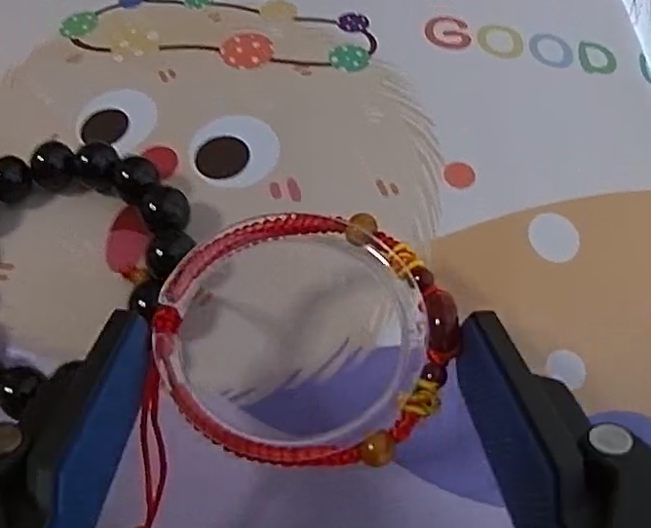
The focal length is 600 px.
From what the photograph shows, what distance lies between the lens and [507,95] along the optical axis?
204 millimetres

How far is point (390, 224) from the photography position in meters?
0.177

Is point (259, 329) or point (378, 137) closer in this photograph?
point (259, 329)

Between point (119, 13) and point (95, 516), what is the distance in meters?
0.206

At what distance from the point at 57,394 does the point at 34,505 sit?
24mm

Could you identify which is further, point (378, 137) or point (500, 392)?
point (378, 137)

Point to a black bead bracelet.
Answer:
[49, 274]

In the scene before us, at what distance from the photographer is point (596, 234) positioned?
0.580ft

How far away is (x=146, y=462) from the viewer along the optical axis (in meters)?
0.141

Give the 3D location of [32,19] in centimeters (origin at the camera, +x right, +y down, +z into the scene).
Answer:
(-12.7, -10.1, 21.9)

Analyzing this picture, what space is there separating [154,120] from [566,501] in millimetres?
172

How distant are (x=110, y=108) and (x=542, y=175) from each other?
15.0 centimetres

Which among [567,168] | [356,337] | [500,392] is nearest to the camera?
[500,392]

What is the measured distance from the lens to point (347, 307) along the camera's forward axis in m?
0.164

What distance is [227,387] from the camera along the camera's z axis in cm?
15.2

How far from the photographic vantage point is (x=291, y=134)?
0.630ft

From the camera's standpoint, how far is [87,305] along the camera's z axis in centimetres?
16.1

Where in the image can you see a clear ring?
(302, 342)

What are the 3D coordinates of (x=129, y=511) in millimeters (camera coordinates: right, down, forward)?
(-48, 64, 135)
